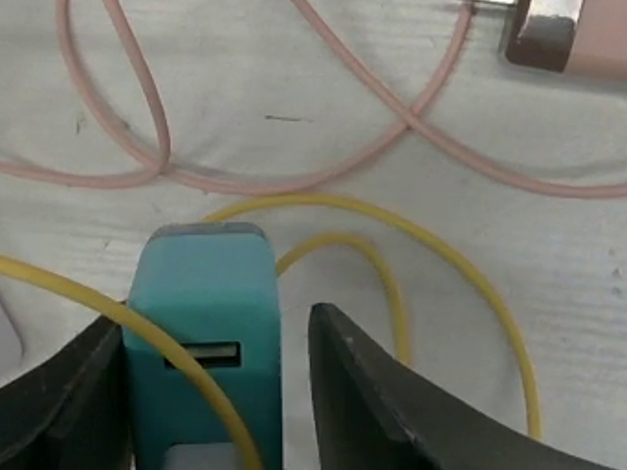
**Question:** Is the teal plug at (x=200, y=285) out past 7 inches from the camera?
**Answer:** no

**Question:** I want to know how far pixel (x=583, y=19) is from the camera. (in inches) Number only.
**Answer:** 6.3

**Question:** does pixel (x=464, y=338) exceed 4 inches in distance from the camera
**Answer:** yes

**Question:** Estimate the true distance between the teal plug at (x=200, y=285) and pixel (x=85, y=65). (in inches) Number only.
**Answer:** 4.6

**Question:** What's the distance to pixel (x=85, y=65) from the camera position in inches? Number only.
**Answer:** 8.3

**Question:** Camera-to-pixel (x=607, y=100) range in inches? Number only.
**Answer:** 7.3

